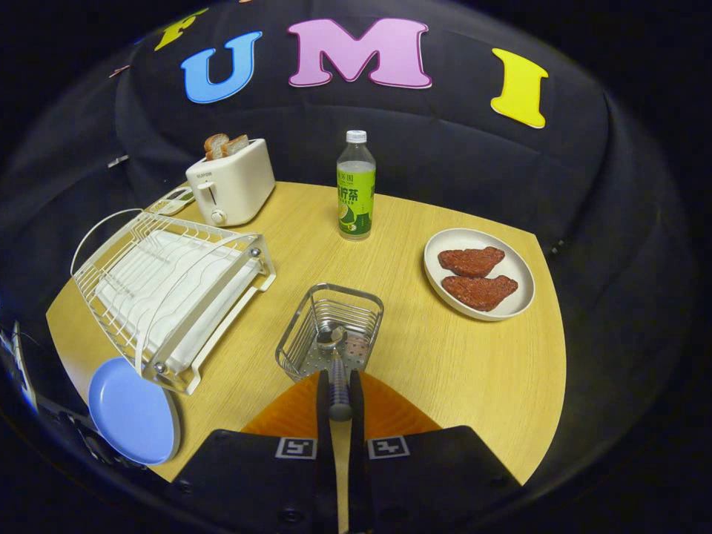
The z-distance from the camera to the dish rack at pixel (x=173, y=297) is thirty-two centimetres.
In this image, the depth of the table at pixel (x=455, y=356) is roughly twenty-eight centimetres.
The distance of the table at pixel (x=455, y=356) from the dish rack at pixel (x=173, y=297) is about forty-four centimetres.
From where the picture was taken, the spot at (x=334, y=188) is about sixty centimetres away.
